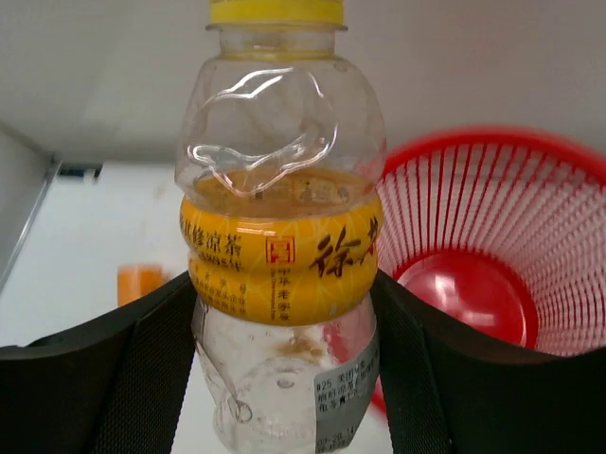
what depth is point (170,427) at
I need it in millimetres. Roughly is fine. Answer in JSON.
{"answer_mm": 109}
For point (457,188) and point (152,249), which is farther from the camera? Answer in JSON.
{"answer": "point (152,249)"}
What is the direct line distance between point (457,188) and point (152,249), in millimetres? Roughly is fine. Answer in JSON.
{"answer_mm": 481}
What is the distance between point (130,233) and point (578,190), measured point to point, in millimetres? Roughly is fine. Answer in JSON.
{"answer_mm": 631}
closer to camera: point (523,245) or point (578,190)? Answer in JSON.
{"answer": "point (578,190)"}
Estimate the distance between the camera and point (188,65). I need it in millimetres. Roughly is fine. Answer in JSON.
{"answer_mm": 440}
How far does point (130,233) lie from the point of view of this shot, in millimetres? Roughly is fine. Answer in JSON.
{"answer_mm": 644}
how far between point (170,427) and point (523,245)
I need it in millimetres. Roughly is fine. Answer in JSON.
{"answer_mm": 390}
